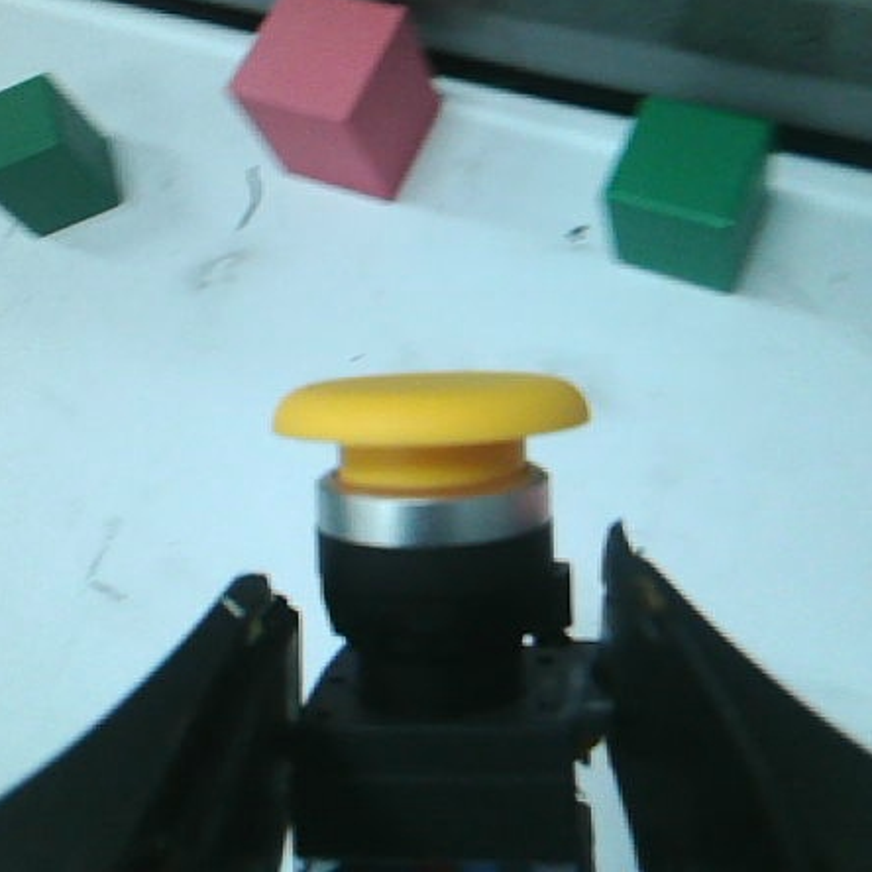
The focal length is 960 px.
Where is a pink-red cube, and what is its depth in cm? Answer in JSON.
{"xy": [334, 81], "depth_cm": 38.3}
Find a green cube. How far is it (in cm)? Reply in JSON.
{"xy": [42, 160], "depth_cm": 42.8}
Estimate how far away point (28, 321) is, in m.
0.451
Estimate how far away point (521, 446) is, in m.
0.111
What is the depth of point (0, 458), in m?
0.423
